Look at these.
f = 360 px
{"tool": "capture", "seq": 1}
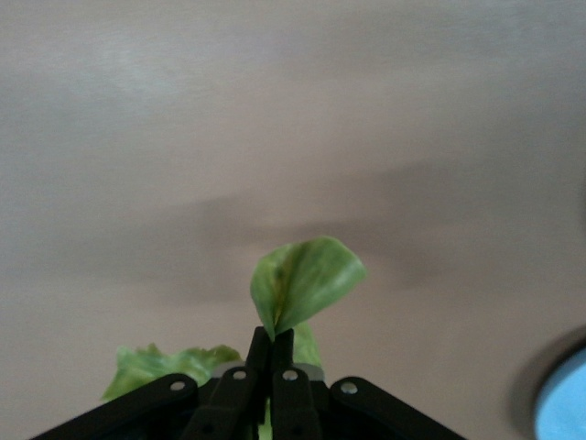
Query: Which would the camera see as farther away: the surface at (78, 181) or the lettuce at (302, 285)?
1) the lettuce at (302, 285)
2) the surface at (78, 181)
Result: 2) the surface at (78, 181)
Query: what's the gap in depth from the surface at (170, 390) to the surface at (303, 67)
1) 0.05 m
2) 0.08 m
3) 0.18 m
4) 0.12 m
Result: 4) 0.12 m
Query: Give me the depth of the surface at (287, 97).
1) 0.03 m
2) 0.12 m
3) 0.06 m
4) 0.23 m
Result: 4) 0.23 m
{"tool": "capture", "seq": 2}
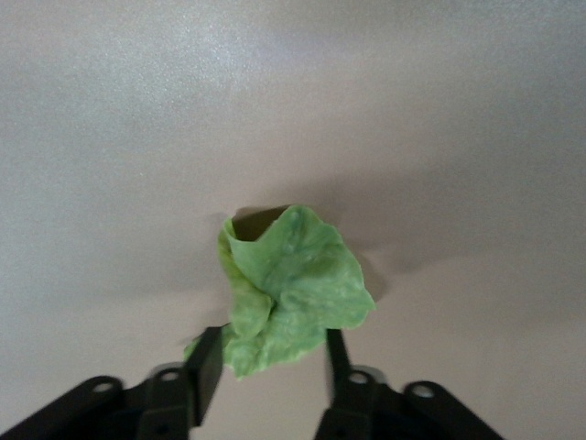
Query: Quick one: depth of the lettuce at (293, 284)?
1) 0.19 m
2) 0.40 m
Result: 1) 0.19 m
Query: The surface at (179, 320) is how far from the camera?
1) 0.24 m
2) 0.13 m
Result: 1) 0.24 m
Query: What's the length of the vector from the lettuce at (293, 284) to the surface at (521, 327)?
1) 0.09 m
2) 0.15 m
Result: 2) 0.15 m
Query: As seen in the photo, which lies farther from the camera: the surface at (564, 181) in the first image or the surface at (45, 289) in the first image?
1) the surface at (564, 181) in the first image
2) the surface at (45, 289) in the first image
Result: 2) the surface at (45, 289) in the first image
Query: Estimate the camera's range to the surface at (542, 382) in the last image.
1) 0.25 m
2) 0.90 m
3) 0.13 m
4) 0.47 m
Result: 1) 0.25 m
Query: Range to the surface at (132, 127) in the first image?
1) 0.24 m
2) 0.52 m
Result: 1) 0.24 m
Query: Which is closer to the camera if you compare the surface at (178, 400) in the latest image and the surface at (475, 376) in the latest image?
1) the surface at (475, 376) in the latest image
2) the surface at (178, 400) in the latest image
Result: 2) the surface at (178, 400) in the latest image
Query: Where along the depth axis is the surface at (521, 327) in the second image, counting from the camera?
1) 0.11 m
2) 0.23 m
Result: 2) 0.23 m
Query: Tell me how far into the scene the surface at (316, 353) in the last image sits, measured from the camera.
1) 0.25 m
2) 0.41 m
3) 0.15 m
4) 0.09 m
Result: 1) 0.25 m
